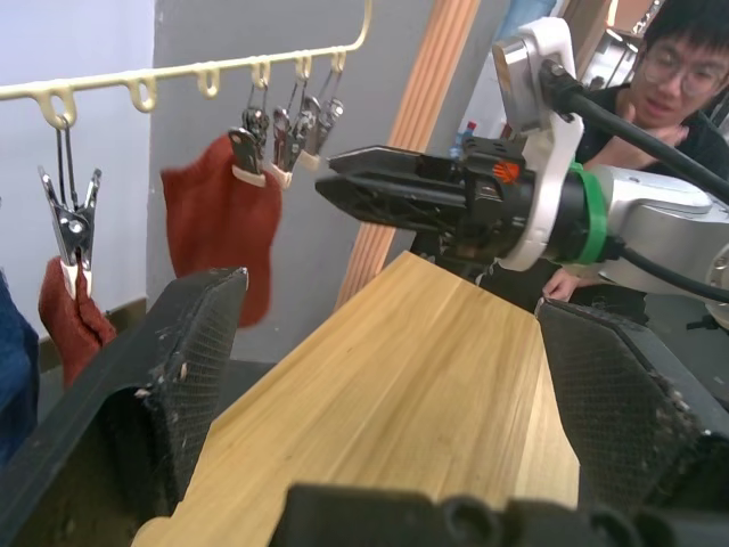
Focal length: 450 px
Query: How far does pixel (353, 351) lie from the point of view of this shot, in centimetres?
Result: Approx. 48.5 centimetres.
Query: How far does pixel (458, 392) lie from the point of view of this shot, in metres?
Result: Approx. 0.463 metres.
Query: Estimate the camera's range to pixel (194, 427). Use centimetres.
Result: Approx. 7.2 centimetres.
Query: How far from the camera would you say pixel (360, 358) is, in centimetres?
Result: Approx. 47.8 centimetres.
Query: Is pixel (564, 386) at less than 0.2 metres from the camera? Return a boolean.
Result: True
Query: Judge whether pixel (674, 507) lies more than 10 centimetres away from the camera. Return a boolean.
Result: False
